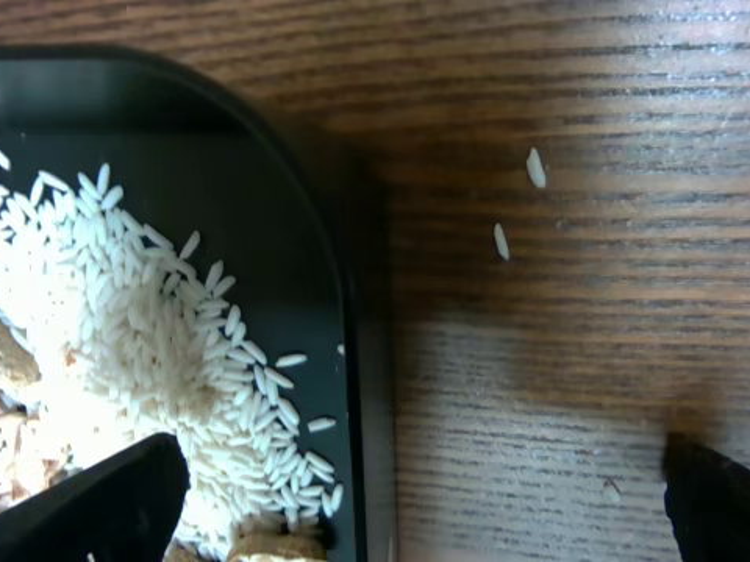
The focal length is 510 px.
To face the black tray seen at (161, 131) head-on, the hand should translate 5.1 centimetres to the left and 5.6 centimetres up.
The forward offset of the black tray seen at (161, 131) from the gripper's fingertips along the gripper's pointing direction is 2.9 centimetres.
